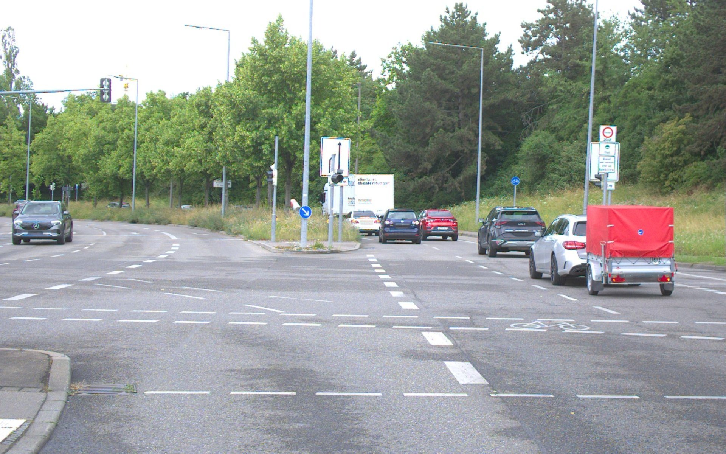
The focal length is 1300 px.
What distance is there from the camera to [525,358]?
12.9 metres

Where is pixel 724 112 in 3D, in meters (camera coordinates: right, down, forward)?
(20.01, -6.03, 71.25)

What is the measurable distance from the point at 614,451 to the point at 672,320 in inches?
407

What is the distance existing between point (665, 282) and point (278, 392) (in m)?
13.2

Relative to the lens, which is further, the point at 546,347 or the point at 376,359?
the point at 546,347

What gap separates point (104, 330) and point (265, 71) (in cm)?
4875

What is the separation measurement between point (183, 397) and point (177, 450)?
2.13m

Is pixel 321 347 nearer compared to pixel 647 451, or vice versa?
pixel 647 451

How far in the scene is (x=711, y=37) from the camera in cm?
7002

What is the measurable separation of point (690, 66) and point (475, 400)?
209 ft

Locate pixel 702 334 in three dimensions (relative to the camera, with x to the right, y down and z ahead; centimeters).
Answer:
(420, 136, 1590)

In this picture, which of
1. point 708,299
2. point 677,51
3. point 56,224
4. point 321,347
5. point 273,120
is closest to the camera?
point 321,347

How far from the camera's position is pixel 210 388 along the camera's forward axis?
10567 mm

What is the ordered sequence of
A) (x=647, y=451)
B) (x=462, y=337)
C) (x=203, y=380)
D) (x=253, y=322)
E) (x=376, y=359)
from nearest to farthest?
1. (x=647, y=451)
2. (x=203, y=380)
3. (x=376, y=359)
4. (x=462, y=337)
5. (x=253, y=322)

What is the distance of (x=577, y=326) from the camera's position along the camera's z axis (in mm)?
16795

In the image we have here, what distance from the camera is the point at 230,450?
8.00 meters

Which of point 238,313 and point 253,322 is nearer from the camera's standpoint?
point 253,322

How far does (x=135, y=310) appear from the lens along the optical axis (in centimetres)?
1824

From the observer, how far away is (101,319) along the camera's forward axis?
55.0ft

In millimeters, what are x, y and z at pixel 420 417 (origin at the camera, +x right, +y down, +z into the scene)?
(428, 1376, 9212)

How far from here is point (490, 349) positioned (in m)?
13.7

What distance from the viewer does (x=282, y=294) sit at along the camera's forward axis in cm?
2240

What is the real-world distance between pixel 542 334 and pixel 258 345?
148 inches
